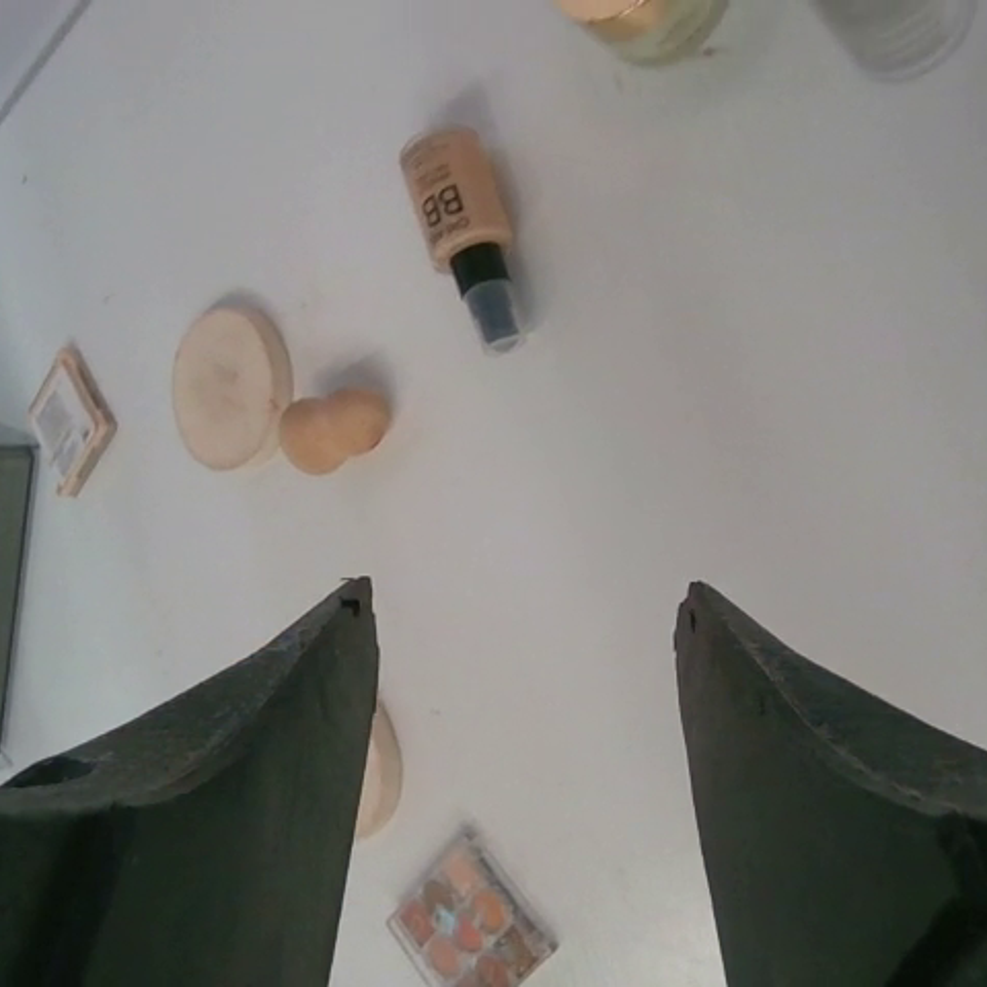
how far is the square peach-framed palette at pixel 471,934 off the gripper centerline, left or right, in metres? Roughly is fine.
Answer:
left by 0.03 metres
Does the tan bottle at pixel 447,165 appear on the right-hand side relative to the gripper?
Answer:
no
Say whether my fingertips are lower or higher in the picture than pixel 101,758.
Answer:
higher
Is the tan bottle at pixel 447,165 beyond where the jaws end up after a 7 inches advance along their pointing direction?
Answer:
yes
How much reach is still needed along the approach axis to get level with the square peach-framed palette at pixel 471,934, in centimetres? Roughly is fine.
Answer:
2 centimetres
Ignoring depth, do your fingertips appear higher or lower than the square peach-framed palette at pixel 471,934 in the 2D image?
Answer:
higher
